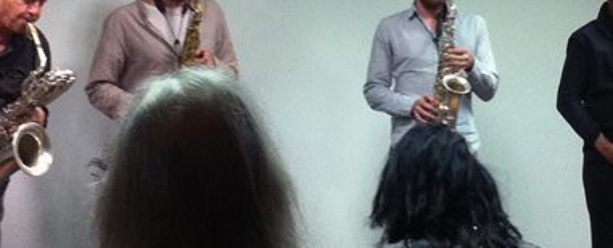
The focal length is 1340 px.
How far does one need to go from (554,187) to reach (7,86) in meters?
2.77

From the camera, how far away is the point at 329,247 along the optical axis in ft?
18.2

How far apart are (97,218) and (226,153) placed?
0.59 ft

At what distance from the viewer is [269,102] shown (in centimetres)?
537

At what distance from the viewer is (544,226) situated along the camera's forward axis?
596cm

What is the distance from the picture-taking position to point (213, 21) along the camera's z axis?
4.61m

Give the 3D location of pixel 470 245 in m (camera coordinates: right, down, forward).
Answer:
(0.31, 0.23, 2.55)

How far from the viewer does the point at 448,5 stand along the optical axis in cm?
481

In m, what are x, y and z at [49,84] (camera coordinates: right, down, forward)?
(-0.79, -0.12, 4.12)

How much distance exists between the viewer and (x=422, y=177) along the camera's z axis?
2.64 metres

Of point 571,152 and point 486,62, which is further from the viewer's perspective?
point 571,152

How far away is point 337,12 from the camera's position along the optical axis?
17.9 ft

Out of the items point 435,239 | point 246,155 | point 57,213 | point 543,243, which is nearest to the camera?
point 246,155

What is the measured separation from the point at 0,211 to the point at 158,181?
2.82m

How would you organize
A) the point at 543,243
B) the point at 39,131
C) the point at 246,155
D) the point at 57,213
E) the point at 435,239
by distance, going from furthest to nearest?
the point at 543,243 → the point at 57,213 → the point at 39,131 → the point at 435,239 → the point at 246,155

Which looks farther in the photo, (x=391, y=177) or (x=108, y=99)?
(x=108, y=99)

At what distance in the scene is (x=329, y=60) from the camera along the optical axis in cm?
547

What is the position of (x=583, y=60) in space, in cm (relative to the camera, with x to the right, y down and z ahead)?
(96, -22, 468)

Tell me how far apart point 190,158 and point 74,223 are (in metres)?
3.55

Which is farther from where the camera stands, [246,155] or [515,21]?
[515,21]

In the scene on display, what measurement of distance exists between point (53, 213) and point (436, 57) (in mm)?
1515

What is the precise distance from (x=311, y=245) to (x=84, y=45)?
11.0 feet

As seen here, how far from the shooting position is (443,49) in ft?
15.3
